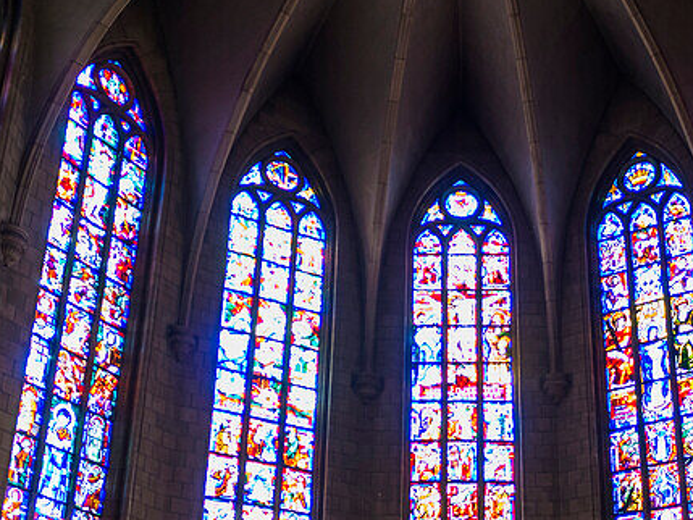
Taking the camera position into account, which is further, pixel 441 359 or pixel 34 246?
pixel 441 359

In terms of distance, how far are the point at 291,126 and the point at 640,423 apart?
7.75m

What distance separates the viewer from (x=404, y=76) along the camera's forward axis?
22.6 meters

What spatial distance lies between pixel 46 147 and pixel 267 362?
4864 millimetres

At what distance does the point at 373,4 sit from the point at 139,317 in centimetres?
666

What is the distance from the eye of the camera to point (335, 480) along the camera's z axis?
2048 cm

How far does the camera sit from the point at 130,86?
2149 cm

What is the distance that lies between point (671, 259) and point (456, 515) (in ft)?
17.9

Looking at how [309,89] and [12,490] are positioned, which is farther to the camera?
[309,89]

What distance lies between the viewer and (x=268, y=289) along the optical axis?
2194cm

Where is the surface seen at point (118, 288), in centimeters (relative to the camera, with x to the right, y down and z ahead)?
(-331, 41, 2013)

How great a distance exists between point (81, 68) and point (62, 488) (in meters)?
5.76

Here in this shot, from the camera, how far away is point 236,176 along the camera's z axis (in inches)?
882

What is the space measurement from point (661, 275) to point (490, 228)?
3.16m

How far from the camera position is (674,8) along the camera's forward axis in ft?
70.6

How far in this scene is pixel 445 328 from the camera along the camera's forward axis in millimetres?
22204

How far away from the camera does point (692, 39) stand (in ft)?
70.8

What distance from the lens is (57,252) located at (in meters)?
19.2

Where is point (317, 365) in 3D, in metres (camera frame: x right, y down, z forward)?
(-0.45, 1.68, 21.59)

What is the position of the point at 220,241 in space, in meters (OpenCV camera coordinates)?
(-1.98, -0.29, 21.76)

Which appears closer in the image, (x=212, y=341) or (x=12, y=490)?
(x=12, y=490)
